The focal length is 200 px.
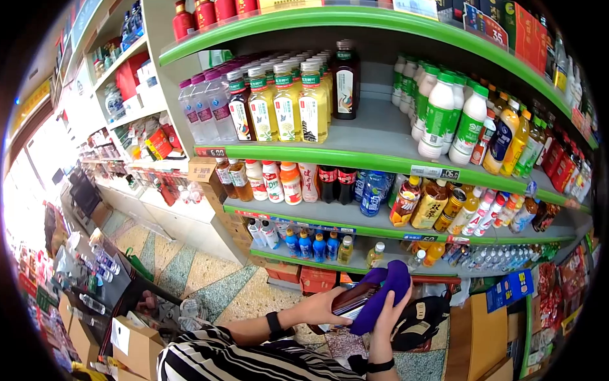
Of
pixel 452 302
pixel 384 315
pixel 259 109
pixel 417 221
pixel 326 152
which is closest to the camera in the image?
pixel 384 315

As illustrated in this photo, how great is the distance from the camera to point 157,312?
108.6cm

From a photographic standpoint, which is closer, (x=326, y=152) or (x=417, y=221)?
(x=326, y=152)

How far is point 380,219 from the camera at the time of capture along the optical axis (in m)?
0.652

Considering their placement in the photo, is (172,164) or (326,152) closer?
(326,152)

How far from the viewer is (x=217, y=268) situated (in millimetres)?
1457

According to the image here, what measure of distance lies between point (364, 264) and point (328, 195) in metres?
0.431

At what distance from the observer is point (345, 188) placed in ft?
2.172

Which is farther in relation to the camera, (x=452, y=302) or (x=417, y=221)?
(x=452, y=302)

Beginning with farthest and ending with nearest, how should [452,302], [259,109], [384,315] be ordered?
[452,302], [259,109], [384,315]

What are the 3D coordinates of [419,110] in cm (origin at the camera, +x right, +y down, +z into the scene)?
(29.1, -20.3, 41.1)

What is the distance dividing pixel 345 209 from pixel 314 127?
348mm

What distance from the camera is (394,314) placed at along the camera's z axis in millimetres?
331

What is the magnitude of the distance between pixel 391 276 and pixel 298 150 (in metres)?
0.375

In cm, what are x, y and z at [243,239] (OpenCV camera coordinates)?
(-40.3, 32.5, 124.7)

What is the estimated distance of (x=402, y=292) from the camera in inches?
13.78

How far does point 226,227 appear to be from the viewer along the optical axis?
1.211m

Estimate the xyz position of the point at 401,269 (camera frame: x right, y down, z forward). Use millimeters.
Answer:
(219, 177, 382)

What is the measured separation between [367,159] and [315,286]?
897 millimetres

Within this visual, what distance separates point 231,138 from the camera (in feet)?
1.719

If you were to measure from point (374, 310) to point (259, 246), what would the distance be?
770 mm

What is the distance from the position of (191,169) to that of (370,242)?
918mm

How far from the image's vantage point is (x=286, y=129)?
472mm
